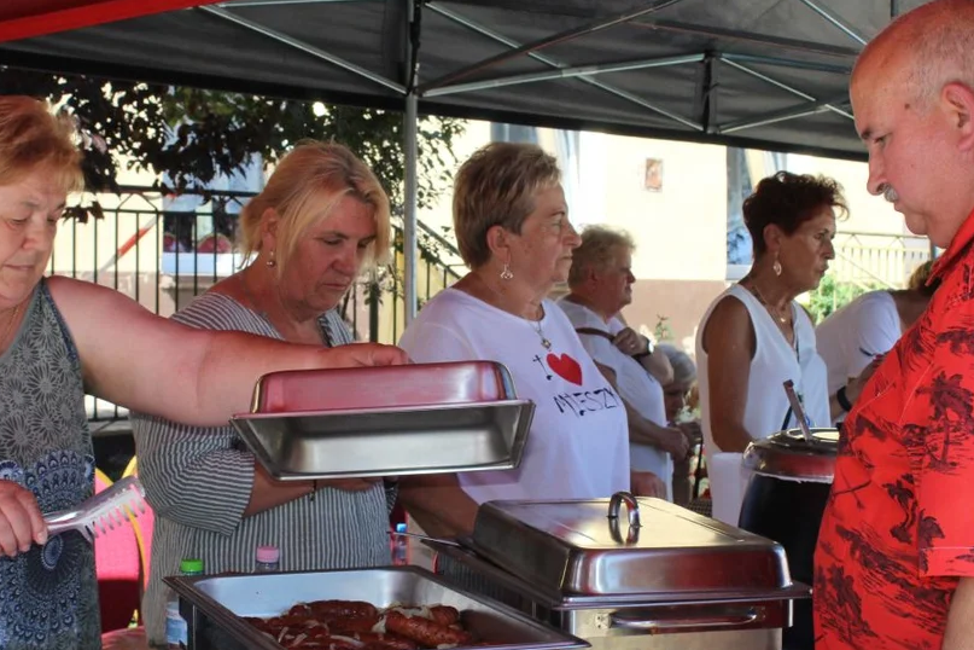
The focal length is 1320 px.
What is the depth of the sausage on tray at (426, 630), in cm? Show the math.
Edges: (384, 616), (467, 642)
Physical span ~ 10.4 cm
Span in pixels = sqrt((467 - 384)**2 + (642 - 616)**2) = 87 px
Depth = focal length * physical span / span in pixels = 1320 * 10.4 / 87 = 157.8 cm
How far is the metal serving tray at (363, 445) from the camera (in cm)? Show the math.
Edges: (247, 447), (528, 432)
Physical span ~ 33.6 cm
Span in pixels = sqrt((528 - 247)**2 + (447 - 432)**2) = 281 px
Depth = focal length * physical span / span in pixels = 1320 * 33.6 / 281 = 157.8 cm
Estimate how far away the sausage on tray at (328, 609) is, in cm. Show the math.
Edges: (286, 611), (379, 611)
Physical span ~ 12.3 cm
Span in pixels = 379 - 286 = 93 px
Depth = focal length * physical span / span in pixels = 1320 * 12.3 / 93 = 174.6 cm
